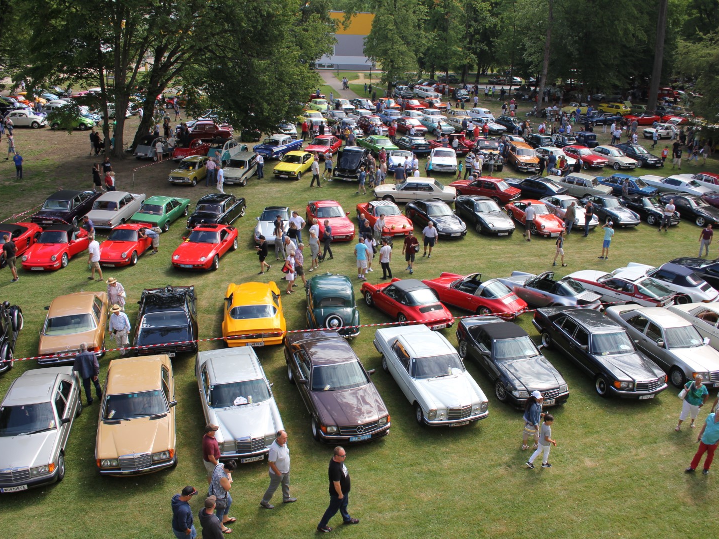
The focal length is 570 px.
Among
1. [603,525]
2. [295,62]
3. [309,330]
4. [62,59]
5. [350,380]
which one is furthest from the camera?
[295,62]

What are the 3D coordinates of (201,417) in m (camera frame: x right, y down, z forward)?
(-3.43, 3.22, 12.47)

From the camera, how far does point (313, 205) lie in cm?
2442

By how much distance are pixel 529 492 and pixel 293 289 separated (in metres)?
10.9

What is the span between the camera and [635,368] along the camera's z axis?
13.5 meters

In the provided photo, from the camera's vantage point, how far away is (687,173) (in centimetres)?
3609

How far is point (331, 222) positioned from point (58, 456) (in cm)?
1503

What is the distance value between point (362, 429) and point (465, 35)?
6911 centimetres

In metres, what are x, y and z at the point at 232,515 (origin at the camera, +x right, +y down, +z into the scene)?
(-2.15, 4.16, 9.70)

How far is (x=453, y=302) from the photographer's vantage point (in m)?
18.1

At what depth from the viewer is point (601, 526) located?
9.72 metres

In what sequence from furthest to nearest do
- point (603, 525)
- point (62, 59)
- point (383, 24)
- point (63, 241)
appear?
point (383, 24)
point (62, 59)
point (63, 241)
point (603, 525)

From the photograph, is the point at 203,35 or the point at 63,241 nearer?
the point at 63,241

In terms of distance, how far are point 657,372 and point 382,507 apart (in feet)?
25.7

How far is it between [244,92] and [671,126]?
112ft

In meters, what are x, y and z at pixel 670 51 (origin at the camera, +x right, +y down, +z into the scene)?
(33.78, -23.69, 60.97)

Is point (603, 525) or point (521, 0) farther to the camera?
point (521, 0)

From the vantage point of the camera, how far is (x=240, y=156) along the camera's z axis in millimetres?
31598

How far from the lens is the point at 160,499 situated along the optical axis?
10.1 metres

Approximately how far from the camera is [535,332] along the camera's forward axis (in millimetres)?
16893

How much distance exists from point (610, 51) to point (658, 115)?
9.38 metres

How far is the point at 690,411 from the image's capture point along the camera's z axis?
1228 centimetres

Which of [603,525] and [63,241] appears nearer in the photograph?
[603,525]
